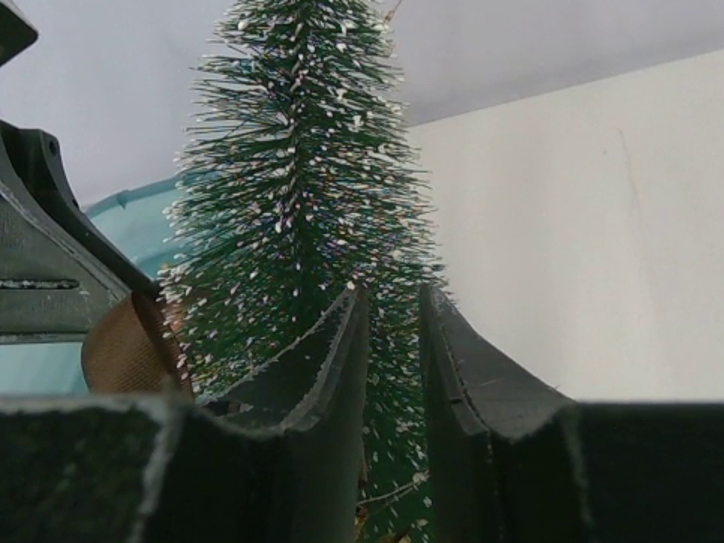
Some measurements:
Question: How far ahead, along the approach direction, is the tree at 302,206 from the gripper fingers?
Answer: ~0.026 m

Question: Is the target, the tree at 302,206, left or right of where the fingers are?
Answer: left

